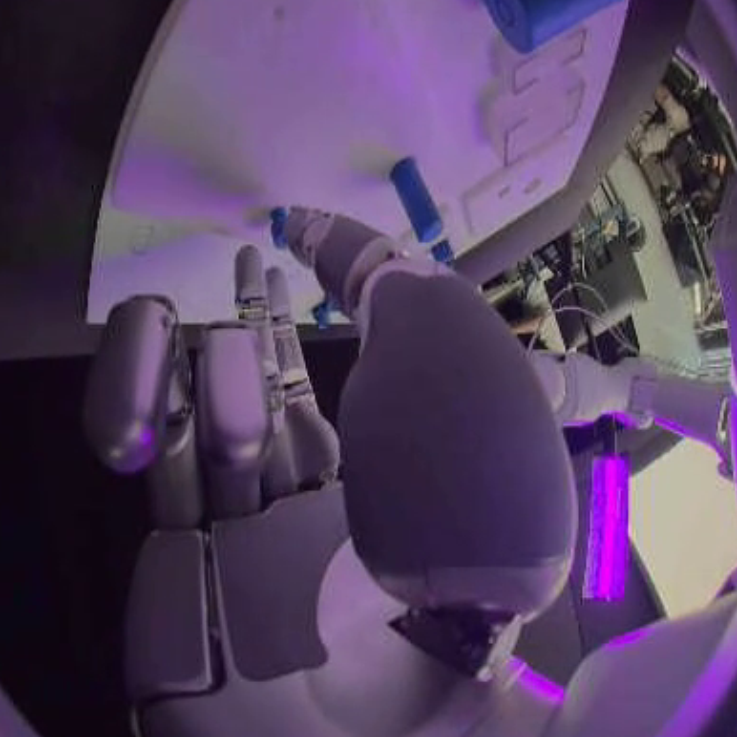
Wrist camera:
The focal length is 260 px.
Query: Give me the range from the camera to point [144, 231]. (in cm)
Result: Depth: 9.3 centimeters.
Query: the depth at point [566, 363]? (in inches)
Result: It's roughly 14.5 inches from the lens.
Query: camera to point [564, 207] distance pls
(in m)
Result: That's 0.368 meters.
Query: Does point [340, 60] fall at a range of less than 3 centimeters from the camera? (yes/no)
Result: no
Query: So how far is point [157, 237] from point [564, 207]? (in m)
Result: Approximately 0.584 meters.
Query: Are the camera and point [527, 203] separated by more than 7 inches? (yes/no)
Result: yes
